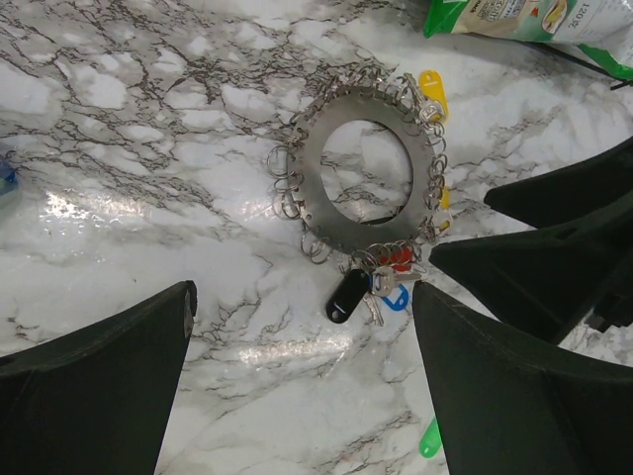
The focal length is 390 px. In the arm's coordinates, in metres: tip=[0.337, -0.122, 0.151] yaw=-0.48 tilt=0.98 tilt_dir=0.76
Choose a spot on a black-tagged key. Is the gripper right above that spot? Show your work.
Black-tagged key: at (354, 286)
Spot straight below the gripper: (225, 274)
Gap right in the image ~ 0.102 m
Gap up in the image ~ -0.011 m
Image right, in the arm's axes = (cos(yaw), sin(yaw)) = (cos(-0.48), sin(-0.48)) = (0.887, -0.462)
Image up, in the arm's axes = (-sin(yaw), cos(yaw)) = (0.462, 0.887)
Move = gap right * image right + gap up * image up = 0.102 * (0.887, -0.462) + (-0.011) * (0.462, 0.887) = (0.085, -0.057) m
Goal = tip + move = (0.337, -0.122) + (0.085, -0.057) = (0.422, -0.179) m
Distance to move = sqrt(0.085**2 + (-0.057)**2) = 0.102 m
Lined up (within 0.02 m)? 0.102 >= 0.02, so no
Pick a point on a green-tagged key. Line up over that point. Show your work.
Green-tagged key: at (431, 440)
Spot straight below the gripper: (225, 274)
Gap right in the image ~ 0.189 m
Gap up in the image ~ -0.157 m
Image right, in the arm's axes = (cos(yaw), sin(yaw)) = (cos(-0.48), sin(-0.48)) = (0.887, -0.462)
Image up, in the arm's axes = (-sin(yaw), cos(yaw)) = (0.462, 0.887)
Move = gap right * image right + gap up * image up = 0.189 * (0.887, -0.462) + (-0.157) * (0.462, 0.887) = (0.095, -0.227) m
Goal = tip + move = (0.337, -0.122) + (0.095, -0.227) = (0.432, -0.349) m
Distance to move = sqrt(0.095**2 + (-0.227)**2) = 0.246 m
Lined up before the move (within 0.02 m)? 0.246 >= 0.02, so no
